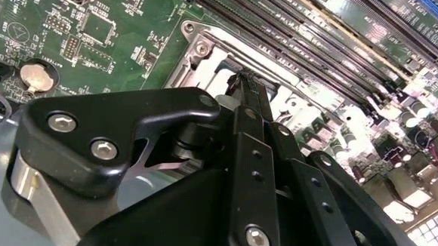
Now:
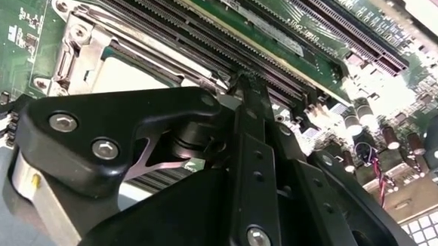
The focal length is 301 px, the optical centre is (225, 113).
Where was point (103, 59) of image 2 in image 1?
[216, 72]
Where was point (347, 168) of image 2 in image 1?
[404, 157]
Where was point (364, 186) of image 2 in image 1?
[418, 173]
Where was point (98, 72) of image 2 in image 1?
[209, 83]
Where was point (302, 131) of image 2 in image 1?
[377, 123]
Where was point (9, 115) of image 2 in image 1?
hidden
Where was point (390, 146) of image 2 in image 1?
out of view
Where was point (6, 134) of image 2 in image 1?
hidden
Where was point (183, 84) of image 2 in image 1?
[278, 89]
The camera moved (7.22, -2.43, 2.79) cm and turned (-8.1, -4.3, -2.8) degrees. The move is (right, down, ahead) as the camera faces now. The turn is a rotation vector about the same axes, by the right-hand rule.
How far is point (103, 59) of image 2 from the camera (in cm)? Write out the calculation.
Same point in image 1: (216, 72)
Lens distortion: small
With the camera's turn undone = (216, 72) rotated by (8.1, 4.3, 2.8) degrees = (242, 28)
Shift in x = 242 − 103 = 139 px
Pixels from centre = 242 − 225 = 17 px
Depth = (focal length × move right − pixels from centre × move ahead) / shift = (301 × 7.22 − 17 × 2.79) / 139 = (2173.22 − 47.43) / 139 = 2125.79 / 139 = 15.3 cm
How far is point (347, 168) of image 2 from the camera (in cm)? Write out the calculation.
Same point in image 1: (404, 157)
Lens distortion: small
With the camera's turn undone = (404, 157) rotated by (8.1, 4.3, 2.8) degrees = (432, 125)
Shift in x = 432 − 347 = 85 px
Pixels from centre = 432 − 225 = 207 px
Depth = (focal length × move right − pixels from centre × move ahead) / shift = (301 × 7.22 − 207 × 2.79) / 85 = (2173.22 − 577.53) / 85 = 1595.69 / 85 = 18.8 cm
